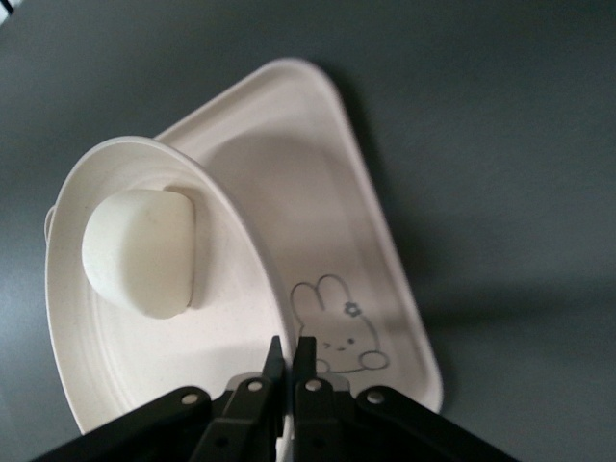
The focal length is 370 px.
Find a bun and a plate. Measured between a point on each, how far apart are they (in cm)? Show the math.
Bun: at (145, 252), depth: about 16.8 cm
Plate: at (126, 357), depth: about 23.3 cm
Difference across the image: about 8.1 cm
Depth difference = 23.3 - 16.8 = 6.5 cm
Straight-line distance = sqrt(difference across the image^2 + depth difference^2) = sqrt(8.1^2 + 6.5^2) = 10.4 cm
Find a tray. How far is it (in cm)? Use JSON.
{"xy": [318, 221], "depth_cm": 22.3}
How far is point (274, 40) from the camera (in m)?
0.21
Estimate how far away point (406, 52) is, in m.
0.18
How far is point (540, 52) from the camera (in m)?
0.16
